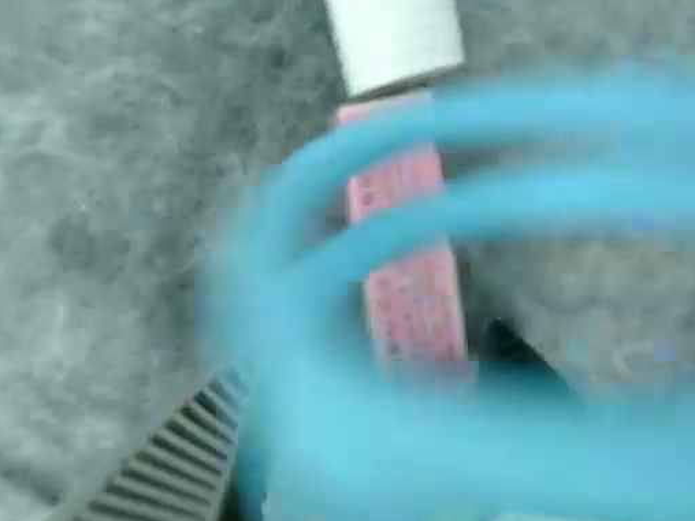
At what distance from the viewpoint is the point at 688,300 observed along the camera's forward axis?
0.121m

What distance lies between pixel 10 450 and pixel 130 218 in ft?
0.166

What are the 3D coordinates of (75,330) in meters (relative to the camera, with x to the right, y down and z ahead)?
(-0.051, 0.013, 0.115)

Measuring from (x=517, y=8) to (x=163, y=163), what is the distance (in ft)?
0.228

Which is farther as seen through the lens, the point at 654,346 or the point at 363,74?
the point at 654,346

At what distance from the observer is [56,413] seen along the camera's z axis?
0.383ft

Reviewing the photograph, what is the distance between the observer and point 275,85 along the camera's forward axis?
112 millimetres

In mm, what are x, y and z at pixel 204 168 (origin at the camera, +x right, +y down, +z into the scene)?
(-26, -17, 113)

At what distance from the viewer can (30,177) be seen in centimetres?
11.1

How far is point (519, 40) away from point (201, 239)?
0.068 meters

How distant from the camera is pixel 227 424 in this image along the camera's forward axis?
0.324 ft

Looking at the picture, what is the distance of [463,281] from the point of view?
118 millimetres

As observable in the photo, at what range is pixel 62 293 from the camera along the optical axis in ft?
0.374

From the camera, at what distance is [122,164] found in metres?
0.112

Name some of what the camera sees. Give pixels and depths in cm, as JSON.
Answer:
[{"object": "white cap", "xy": [394, 17], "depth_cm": 9.7}]

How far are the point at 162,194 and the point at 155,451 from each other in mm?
46
